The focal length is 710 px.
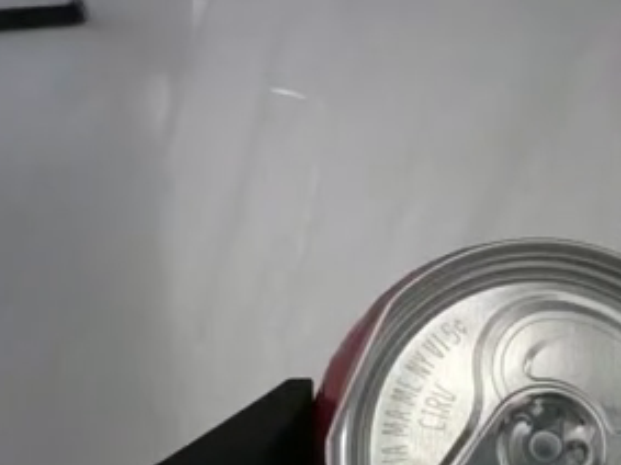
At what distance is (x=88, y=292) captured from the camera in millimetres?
310

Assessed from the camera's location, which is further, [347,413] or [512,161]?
[512,161]

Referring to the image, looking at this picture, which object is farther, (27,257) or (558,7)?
(558,7)

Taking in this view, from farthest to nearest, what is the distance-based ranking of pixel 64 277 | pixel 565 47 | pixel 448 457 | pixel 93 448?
pixel 565 47 > pixel 64 277 > pixel 93 448 > pixel 448 457

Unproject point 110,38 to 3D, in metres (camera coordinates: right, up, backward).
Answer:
(-0.089, 0.088, -0.354)

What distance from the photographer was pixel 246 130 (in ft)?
1.10

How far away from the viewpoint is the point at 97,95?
34.4 centimetres

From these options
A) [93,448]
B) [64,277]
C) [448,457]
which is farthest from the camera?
[64,277]

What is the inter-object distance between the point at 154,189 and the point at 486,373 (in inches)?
10.05

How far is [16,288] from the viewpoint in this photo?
0.31m

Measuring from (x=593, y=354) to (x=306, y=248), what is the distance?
0.23m

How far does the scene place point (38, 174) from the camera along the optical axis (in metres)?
0.33

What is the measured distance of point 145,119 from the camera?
1.109 feet

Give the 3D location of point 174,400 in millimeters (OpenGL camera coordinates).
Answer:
(-52, -67, -291)

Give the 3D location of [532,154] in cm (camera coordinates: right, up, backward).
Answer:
(10.4, 3.7, -32.3)

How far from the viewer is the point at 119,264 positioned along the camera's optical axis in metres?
0.31

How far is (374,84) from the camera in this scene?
1.116 ft

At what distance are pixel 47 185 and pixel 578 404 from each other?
0.29m

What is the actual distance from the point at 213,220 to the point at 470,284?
0.766ft

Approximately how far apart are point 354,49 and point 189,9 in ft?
0.26

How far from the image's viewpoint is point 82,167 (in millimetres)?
331

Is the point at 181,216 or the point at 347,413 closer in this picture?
the point at 347,413

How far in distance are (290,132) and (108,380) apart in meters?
0.13
